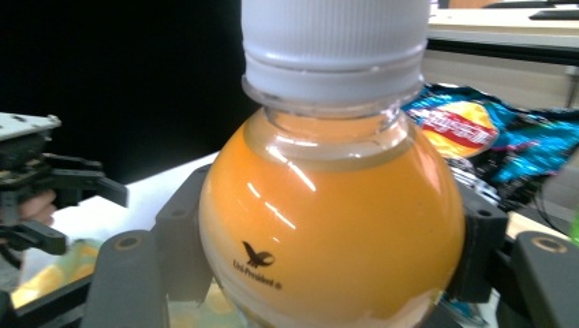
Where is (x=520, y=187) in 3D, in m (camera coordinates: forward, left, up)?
(0.236, -0.186, -0.020)

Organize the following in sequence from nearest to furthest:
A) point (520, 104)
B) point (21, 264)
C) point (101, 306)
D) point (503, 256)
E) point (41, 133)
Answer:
1. point (101, 306)
2. point (503, 256)
3. point (41, 133)
4. point (21, 264)
5. point (520, 104)

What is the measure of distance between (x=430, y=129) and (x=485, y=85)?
4.309 ft

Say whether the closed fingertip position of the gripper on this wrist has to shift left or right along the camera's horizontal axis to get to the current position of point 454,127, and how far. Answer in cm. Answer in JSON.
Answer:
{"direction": "right", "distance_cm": 13.9}

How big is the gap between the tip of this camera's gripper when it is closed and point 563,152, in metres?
0.228

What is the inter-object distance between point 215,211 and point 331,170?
2.8 centimetres

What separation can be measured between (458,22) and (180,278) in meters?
1.494

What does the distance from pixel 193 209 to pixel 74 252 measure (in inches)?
11.02

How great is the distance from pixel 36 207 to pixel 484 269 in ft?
1.321

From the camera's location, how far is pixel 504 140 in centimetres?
24.7

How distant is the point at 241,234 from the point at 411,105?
286 mm

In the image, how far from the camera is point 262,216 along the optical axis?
6.0 centimetres

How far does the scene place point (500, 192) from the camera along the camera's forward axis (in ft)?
0.782

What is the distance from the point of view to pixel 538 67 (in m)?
1.138

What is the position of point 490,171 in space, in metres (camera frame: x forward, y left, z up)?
(0.244, -0.167, -0.007)

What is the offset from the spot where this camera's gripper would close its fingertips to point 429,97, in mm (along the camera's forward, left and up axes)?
(184, -132, 72)

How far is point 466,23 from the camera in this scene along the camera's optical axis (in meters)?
1.178

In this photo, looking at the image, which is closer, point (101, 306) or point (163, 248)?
point (101, 306)

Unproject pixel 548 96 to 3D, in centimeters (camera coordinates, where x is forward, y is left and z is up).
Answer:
(114.7, -101.0, 26.1)

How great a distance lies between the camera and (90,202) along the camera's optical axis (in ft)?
1.588

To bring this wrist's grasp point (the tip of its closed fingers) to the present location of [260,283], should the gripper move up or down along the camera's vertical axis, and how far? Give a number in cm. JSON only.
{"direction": "down", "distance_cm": 1.8}

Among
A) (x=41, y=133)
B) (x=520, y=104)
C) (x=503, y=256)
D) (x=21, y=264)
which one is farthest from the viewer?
(x=520, y=104)

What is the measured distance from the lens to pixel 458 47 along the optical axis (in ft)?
3.297

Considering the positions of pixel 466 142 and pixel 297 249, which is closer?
pixel 297 249

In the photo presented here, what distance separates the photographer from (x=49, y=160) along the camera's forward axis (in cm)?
33.3

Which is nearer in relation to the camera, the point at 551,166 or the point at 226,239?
the point at 226,239

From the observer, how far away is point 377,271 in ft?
0.189
